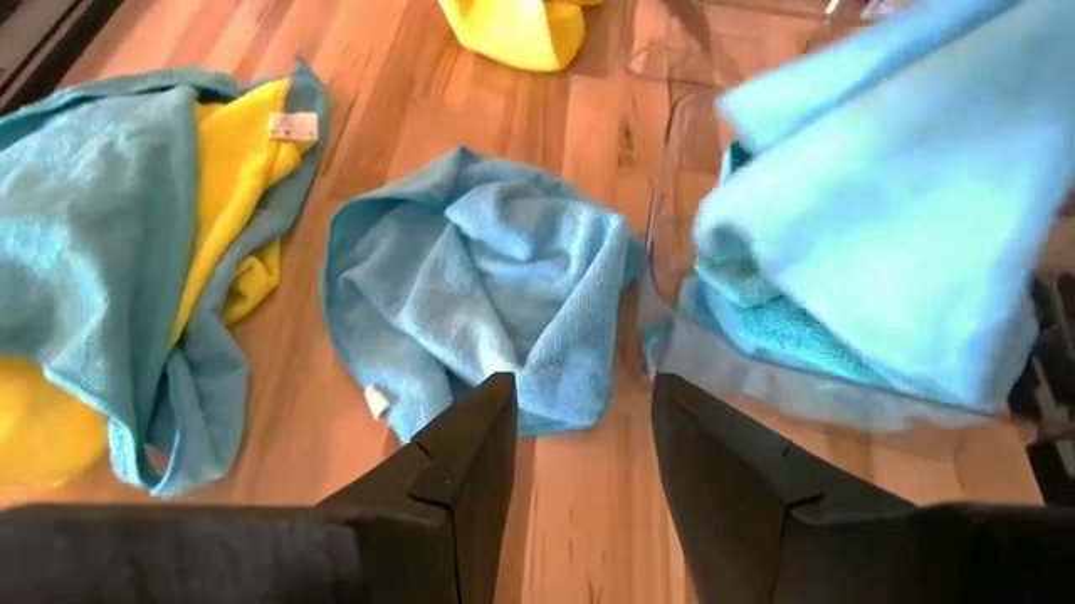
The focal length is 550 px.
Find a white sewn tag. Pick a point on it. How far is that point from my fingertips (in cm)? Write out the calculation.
Where the fingertips would meet: pixel (592, 401), depth ≈ 11.0 cm
White sewn tag: pixel (293, 126), depth ≈ 38.2 cm
Forward = object depth − fingertip depth = 38.2 − 11.0 = 27.2 cm
Right of the fingertips ≈ -18.6 cm
Down from the fingertips ≈ -14.7 cm
Straight-line distance = √(forward² + right² + down²) = √(27.2² + (-18.6)² + (-14.7)²) = 36.1 cm
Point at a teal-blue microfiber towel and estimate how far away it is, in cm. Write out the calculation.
Position in the image: (482, 265)
Edges: (323, 300), (626, 284)
Apparent size = √((626 − 323)² + (300 − 284)²) = 303 px
Actual size ≈ 19.3 cm
Depth = focal length × actual size ÷ apparent size = 550 × 19.3 ÷ 303 = 35.0 cm
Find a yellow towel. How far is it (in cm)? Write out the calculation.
Position in the image: (528, 32)
Edges: (456, 36), (583, 36)
Apparent size = 583 − 456 = 127 px
Actual size ≈ 11.1 cm
Depth = focal length × actual size ÷ apparent size = 550 × 11.1 ÷ 127 = 48.1 cm
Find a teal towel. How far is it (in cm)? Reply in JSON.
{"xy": [98, 145], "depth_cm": 32.5}
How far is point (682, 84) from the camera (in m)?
0.491
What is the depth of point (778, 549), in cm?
6.2
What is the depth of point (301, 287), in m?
0.360
